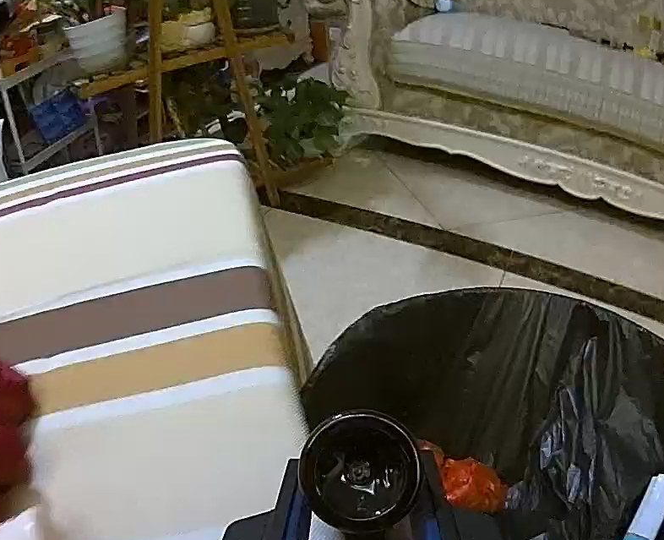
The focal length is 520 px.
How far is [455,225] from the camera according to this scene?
1393 mm

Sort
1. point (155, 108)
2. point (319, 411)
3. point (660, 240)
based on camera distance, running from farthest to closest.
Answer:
point (660, 240), point (155, 108), point (319, 411)

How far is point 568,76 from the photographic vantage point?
121.5 cm

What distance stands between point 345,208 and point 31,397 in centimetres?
132.1

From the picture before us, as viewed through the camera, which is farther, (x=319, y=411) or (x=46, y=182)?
(x=46, y=182)

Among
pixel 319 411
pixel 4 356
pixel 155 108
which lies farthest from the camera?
pixel 155 108

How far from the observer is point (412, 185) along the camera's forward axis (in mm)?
1561

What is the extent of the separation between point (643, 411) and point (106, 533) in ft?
1.040

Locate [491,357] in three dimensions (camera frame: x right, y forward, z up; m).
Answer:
(0.106, 0.330, -0.057)

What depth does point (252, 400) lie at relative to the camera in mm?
174

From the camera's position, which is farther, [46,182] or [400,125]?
[400,125]

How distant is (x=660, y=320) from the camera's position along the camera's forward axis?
1089 mm

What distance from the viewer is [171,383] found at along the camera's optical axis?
181mm

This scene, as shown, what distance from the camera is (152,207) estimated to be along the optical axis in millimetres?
284

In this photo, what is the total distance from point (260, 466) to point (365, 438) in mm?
59

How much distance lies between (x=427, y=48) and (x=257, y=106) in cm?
50.3

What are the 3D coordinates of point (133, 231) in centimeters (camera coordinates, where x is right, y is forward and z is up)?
(-10.7, 26.6, 2.3)

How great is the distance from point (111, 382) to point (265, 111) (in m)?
1.321

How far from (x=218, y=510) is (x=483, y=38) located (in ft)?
4.808

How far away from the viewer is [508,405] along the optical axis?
321 mm

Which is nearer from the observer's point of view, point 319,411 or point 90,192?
point 319,411

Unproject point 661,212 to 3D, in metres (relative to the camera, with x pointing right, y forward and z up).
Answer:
(0.951, 1.295, 0.201)

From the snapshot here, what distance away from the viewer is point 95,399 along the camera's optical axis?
0.176m
